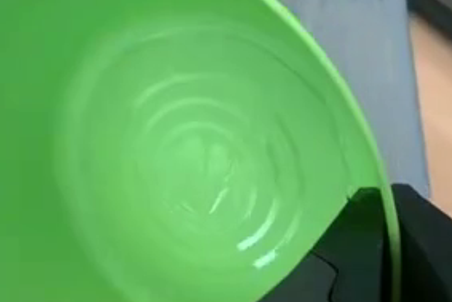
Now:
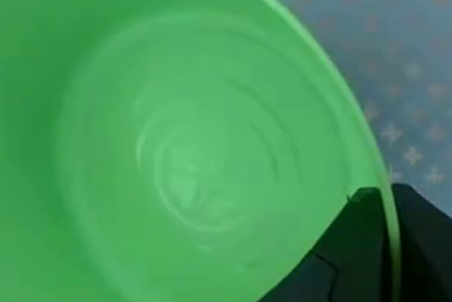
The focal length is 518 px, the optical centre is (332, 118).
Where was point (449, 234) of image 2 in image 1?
on the gripper
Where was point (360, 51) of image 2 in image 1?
hidden
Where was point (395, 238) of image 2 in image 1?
on the gripper
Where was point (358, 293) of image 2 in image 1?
on the gripper
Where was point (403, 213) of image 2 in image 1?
on the gripper
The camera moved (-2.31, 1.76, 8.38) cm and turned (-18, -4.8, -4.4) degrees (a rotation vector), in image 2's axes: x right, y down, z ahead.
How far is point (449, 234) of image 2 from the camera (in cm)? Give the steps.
Match in image 1: it moves with the camera, so can't triangulate
Estimated depth ≈ 8.1 cm
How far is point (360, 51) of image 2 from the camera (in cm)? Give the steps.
Match in image 1: hidden, so can't triangulate
Estimated depth ≈ 18.2 cm
